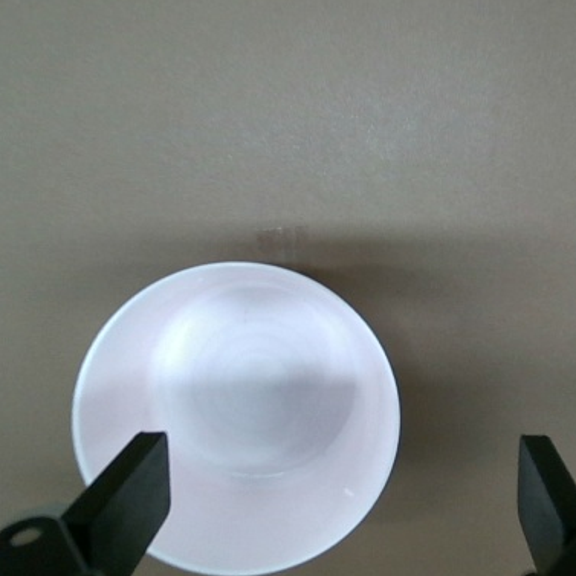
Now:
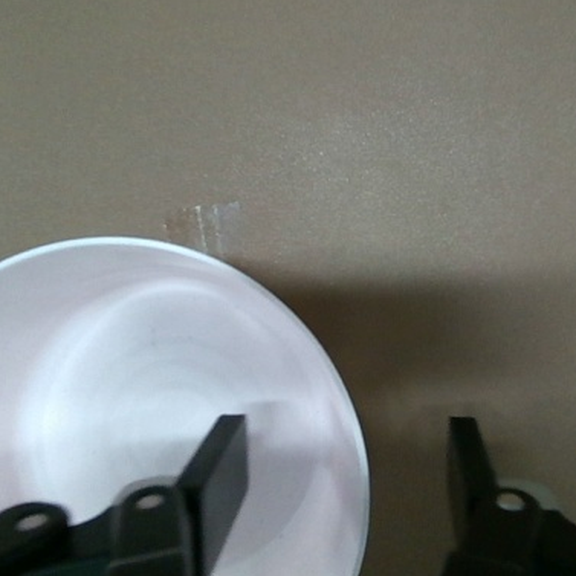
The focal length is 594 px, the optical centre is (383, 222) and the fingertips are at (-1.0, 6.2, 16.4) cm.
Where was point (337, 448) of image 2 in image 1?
[375, 386]
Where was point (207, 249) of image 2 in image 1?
[286, 258]
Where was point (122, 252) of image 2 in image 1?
[230, 270]
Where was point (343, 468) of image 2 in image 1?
[380, 398]
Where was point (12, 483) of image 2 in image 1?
[146, 407]
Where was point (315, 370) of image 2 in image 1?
[359, 339]
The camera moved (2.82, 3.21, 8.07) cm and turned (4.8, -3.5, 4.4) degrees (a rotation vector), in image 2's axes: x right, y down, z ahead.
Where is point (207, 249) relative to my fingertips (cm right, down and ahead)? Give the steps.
In image 1: (286, 258)
Lens distortion: small
With the camera's turn undone = (286, 258) rotated by (-4.8, 3.5, -4.4) degrees = (327, 314)
Parallax in x = 327 − 207 = 120 px
Pixels from centre = 327 − 383 = -56 px
Depth = (focal length × move right − pixels from centre × move ahead) / parallax = (594 × 2.82 − (-56) × 8.07) / 120 = (1675.08 − (-451.92)) / 120 = 2127 / 120 = 17.7 cm
Right of the camera = (x − centre x) × depth / focal length = (207 − 383) × 17.7 / 594 = -5.2 cm
Down from the camera = (y − centre y) × depth / focal length = (249 − 222) × 17.7 / 594 = 0.8 cm
Offset = (right, down, depth) − fingertips = (-5.2, 0.8, 17.7) − (-1.0, 6.2, 16.4) = (-4.2, -5.4, 1.3) cm
If I closed now, would that point be between the fingertips? no
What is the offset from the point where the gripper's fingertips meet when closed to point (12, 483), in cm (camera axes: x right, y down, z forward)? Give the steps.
In image 1: (146, 407)
Lens distortion: small
With the camera's turn undone = (146, 407) rotated by (-4.8, 3.5, -4.4) degrees = (197, 475)
Parallax in x = 197 − 12 = 185 px
Pixels from centre = 197 − 383 = -186 px
Depth = (focal length × move right − pixels from centre × move ahead) / parallax = (594 × 2.82 − (-186) × 8.07) / 185 = (1675.08 − (-1501.02)) / 185 = 3176.1 / 185 = 17.2 cm
Right of the camera ≈ -10.9 cm
Down from the camera ≈ 7.7 cm
Offset = (right, down, depth) − fingertips = (-10.9, 7.7, 17.2) − (-1.0, 6.2, 16.4) = (-9.9, 1.5, 0.8) cm
If I closed now, would that point be between the fingertips? no
